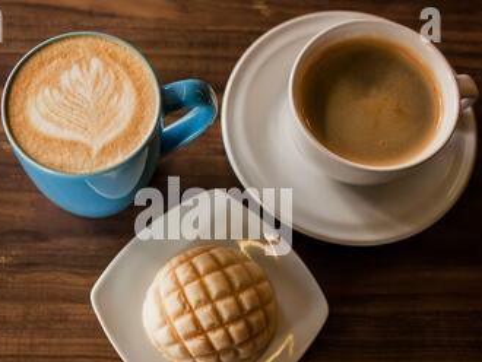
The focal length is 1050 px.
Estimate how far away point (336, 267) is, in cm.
66.2
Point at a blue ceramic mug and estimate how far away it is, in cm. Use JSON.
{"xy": [135, 164], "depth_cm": 59.6}
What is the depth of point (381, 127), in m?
0.640
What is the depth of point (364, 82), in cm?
65.0
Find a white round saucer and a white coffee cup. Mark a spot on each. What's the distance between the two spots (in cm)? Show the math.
White round saucer: at (307, 178), depth ≈ 64.7 cm
White coffee cup: at (418, 47), depth ≈ 63.3 cm
Difference across the image ≈ 10.3 cm
Depth difference = 64.7 - 63.3 = 1.4 cm
Total distance = sqrt(difference across the image^2 + depth difference^2) = sqrt(10.3^2 + 1.4^2) = 10.4 cm
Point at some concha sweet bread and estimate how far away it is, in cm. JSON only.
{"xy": [211, 311], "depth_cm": 61.6}
